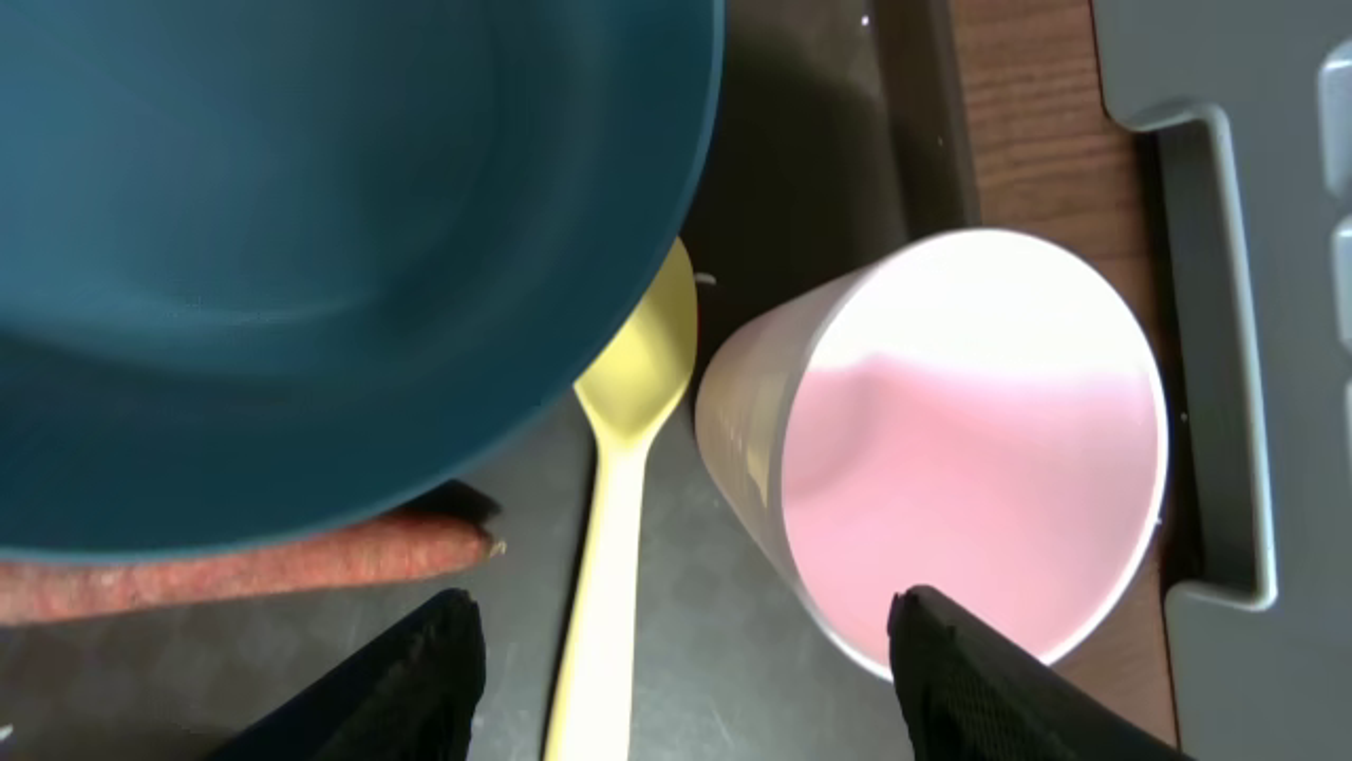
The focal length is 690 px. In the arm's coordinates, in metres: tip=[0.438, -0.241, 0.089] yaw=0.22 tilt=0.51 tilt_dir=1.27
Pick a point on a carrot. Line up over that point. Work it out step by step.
Carrot: at (410, 546)
Spot straight below the gripper: (591, 508)
Error right in the picture ≈ -0.043 m
Error up in the picture ≈ -0.007 m
Picture right, in the arm's axes = (cos(yaw), sin(yaw)) = (cos(0.22), sin(0.22)) = (0.976, 0.218)
Picture up, in the arm's axes = (-sin(yaw), cos(yaw)) = (-0.218, 0.976)
Move = error right · picture right + error up · picture up = -0.043 · (0.976, 0.218) + (-0.007) · (-0.218, 0.976) = (-0.040, -0.016) m
Target = tip + move = (0.438, -0.241) + (-0.040, -0.016) = (0.398, -0.257) m
Length of the move = √((-0.040)² + (-0.016)²) = 0.043 m
Already lined up (within 0.02 m)? 0.043 ≥ 0.02, so no
